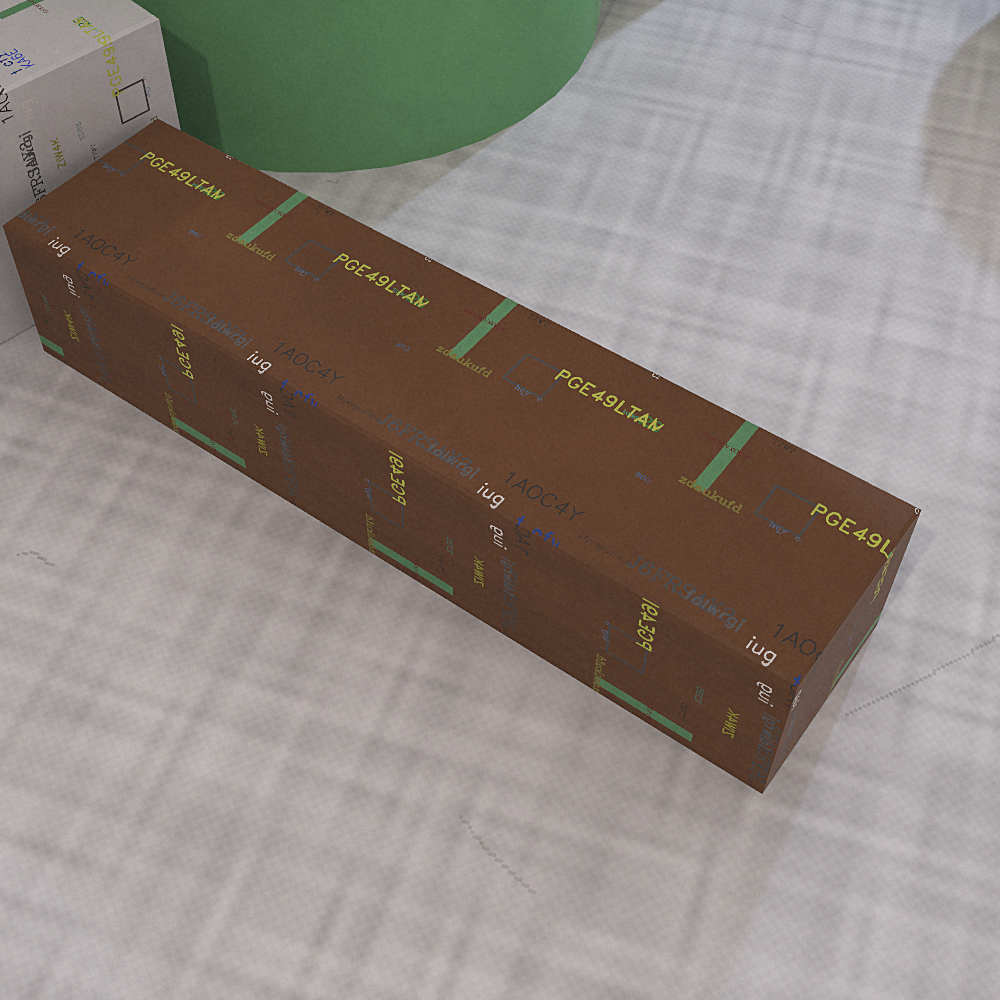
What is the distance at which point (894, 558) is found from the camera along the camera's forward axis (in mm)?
267

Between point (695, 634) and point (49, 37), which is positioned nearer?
point (695, 634)

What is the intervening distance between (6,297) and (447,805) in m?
0.163

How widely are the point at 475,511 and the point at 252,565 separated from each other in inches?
2.40

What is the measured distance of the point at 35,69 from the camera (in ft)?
1.012

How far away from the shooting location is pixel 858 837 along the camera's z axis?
0.876 feet

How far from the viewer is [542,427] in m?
0.276

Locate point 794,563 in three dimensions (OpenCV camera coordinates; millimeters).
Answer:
(53, 11, 257)

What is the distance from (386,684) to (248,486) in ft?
0.198

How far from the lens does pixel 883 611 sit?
0.299 meters

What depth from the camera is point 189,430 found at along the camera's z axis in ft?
1.054

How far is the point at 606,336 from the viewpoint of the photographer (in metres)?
0.349

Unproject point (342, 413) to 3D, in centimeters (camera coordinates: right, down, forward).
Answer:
(-3.0, -1.7, 27.8)

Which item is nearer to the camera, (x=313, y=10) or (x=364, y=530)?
(x=364, y=530)

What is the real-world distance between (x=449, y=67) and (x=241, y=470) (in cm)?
12.5

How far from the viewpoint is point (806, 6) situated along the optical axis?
43.9 centimetres

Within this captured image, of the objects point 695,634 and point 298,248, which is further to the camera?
point 298,248
